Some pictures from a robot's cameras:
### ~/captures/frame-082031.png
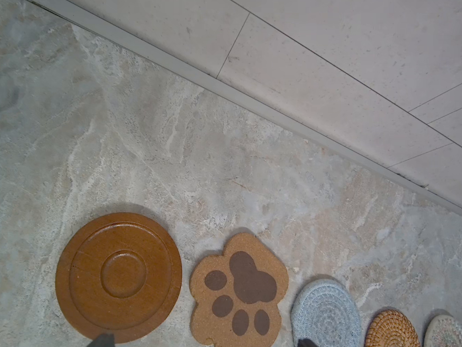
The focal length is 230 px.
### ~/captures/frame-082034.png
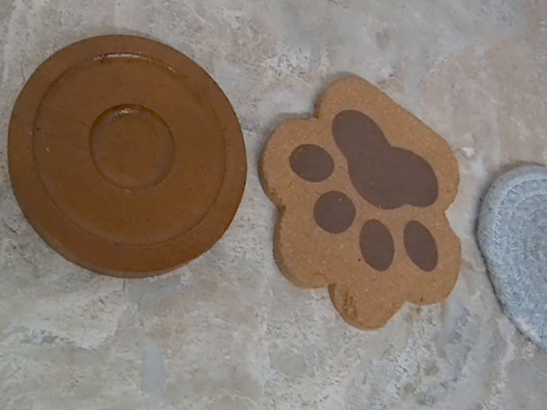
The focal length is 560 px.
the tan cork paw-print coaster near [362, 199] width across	4.7 inches
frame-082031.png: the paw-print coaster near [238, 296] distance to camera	10.0 inches
